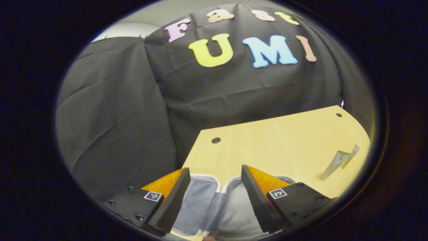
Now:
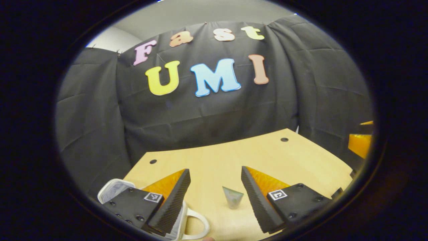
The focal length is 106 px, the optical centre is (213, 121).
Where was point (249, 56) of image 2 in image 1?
[296, 36]
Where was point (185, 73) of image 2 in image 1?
[237, 45]
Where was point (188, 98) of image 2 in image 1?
[244, 69]
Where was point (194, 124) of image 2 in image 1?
[255, 96]
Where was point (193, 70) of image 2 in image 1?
[246, 42]
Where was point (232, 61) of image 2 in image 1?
[283, 37]
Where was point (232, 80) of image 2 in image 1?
[288, 54]
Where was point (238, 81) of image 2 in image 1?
[293, 56]
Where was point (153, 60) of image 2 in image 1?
[194, 34]
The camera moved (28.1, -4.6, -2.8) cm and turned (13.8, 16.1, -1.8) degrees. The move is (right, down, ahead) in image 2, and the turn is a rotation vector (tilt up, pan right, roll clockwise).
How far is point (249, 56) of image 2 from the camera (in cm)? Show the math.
In image 1: (296, 36)
Lens distortion: too large to triangulate
Depth ~ 79.7 cm
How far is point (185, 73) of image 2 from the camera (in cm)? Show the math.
In image 1: (237, 45)
Lens distortion: too large to triangulate
Depth ~ 85.8 cm
